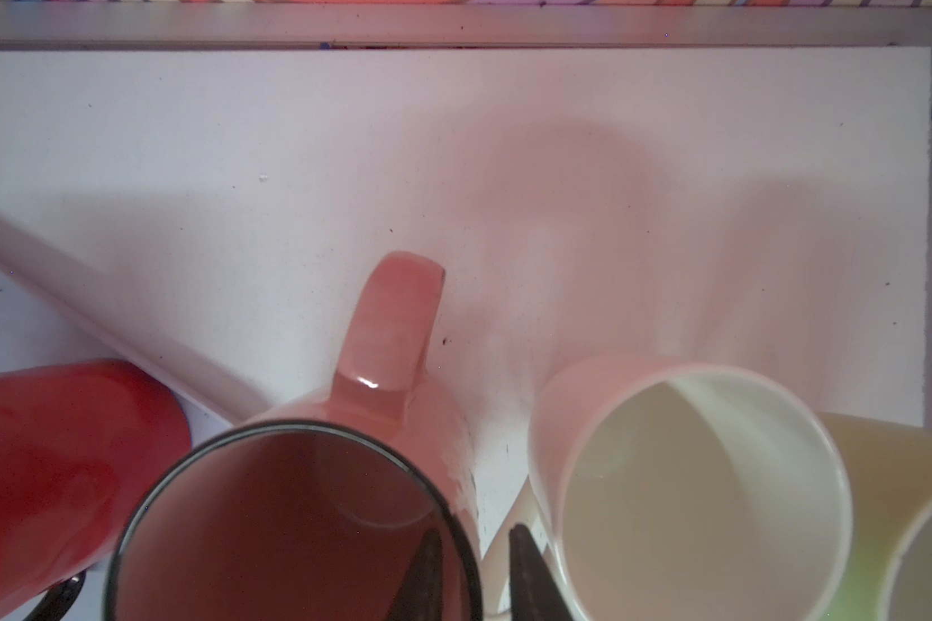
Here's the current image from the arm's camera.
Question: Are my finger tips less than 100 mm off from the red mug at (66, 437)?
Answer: no

